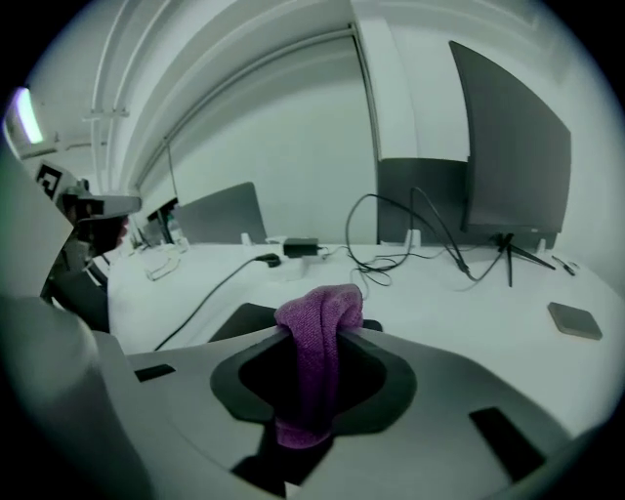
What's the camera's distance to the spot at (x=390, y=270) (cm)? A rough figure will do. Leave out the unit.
33
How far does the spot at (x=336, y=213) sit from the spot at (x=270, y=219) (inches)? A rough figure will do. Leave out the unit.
16
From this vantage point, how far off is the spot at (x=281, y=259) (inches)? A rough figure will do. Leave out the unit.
15
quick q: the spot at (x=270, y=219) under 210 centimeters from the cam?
yes
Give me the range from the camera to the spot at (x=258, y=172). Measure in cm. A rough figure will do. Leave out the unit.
75
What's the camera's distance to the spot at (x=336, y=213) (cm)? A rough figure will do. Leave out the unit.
72
